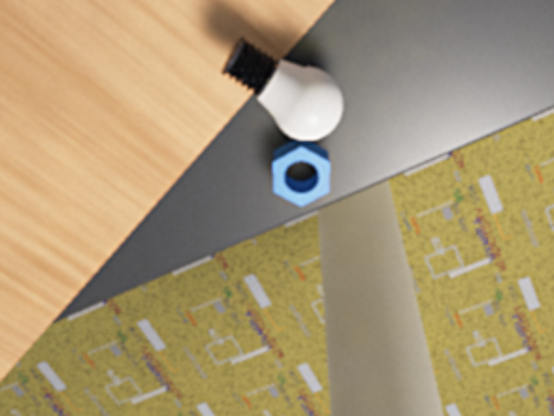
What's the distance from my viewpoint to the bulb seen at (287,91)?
about 269 mm
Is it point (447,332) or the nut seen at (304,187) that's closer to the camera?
the nut seen at (304,187)
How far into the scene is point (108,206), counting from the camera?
about 310 mm
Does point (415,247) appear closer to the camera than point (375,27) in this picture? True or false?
false
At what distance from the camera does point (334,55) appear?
about 285 mm
